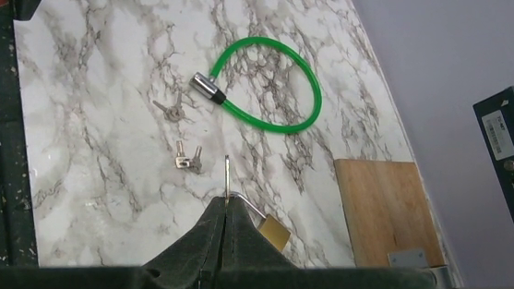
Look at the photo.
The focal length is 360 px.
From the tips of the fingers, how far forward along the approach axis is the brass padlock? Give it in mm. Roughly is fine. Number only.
174

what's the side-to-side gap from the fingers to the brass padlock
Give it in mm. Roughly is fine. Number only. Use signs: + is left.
-49

